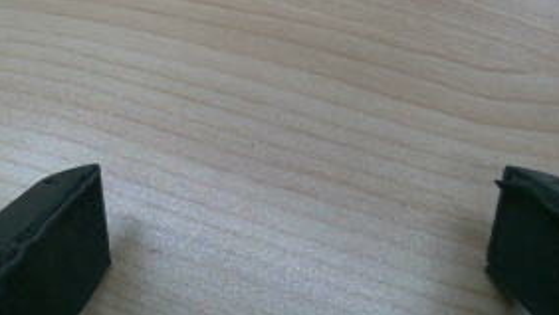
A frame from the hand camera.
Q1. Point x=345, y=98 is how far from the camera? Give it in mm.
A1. 121 millimeters or so.

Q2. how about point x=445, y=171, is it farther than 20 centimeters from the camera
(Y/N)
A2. N

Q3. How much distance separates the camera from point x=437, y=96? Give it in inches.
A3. It's roughly 4.8 inches from the lens.

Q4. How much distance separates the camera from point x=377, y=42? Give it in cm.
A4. Close to 12.9 centimeters.

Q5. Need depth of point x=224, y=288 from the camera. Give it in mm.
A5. That's 98 millimeters.

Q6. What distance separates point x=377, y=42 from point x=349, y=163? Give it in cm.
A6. Roughly 4.1 centimeters in a straight line.

